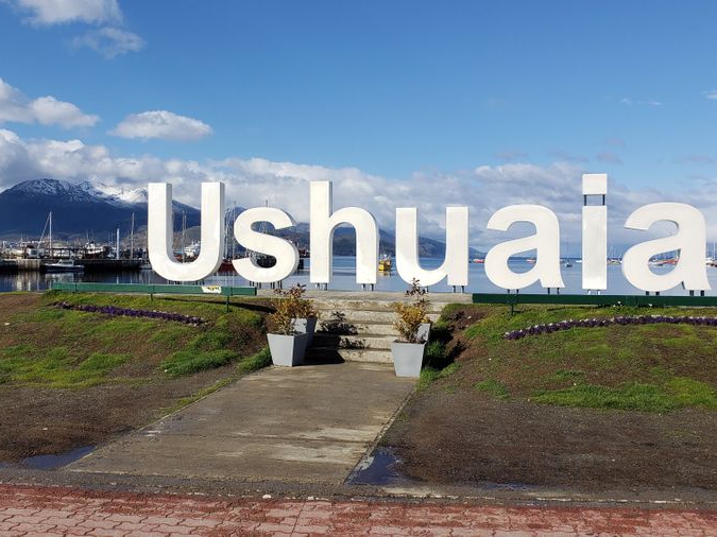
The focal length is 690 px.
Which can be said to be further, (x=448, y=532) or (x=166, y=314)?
(x=166, y=314)

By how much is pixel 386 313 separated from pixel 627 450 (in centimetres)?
1022

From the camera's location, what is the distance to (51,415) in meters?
11.2

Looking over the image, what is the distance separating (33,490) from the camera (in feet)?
24.2

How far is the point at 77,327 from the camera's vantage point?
62.4ft

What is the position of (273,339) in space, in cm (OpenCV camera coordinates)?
(-203, 168, 1633)

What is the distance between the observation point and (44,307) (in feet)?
70.0

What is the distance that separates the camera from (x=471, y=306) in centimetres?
1925

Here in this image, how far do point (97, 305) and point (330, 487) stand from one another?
15.7 m

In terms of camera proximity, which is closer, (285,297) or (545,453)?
(545,453)

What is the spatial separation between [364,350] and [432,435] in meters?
7.26

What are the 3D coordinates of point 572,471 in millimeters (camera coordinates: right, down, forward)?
(2555, 2443, 8439)

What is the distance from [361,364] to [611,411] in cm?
654

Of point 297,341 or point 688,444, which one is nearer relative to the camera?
point 688,444

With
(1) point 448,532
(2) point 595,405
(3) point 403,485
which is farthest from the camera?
(2) point 595,405

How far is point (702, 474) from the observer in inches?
329

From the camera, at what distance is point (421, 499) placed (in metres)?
7.37

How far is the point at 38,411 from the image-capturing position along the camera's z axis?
37.9 feet

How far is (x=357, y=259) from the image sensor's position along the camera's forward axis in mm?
23785

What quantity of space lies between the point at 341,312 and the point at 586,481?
1167cm

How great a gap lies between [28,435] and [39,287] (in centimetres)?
7492

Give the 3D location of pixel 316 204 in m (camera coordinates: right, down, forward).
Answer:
(-1.40, -2.11, 22.61)

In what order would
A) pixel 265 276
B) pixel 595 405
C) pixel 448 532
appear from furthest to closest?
pixel 265 276
pixel 595 405
pixel 448 532
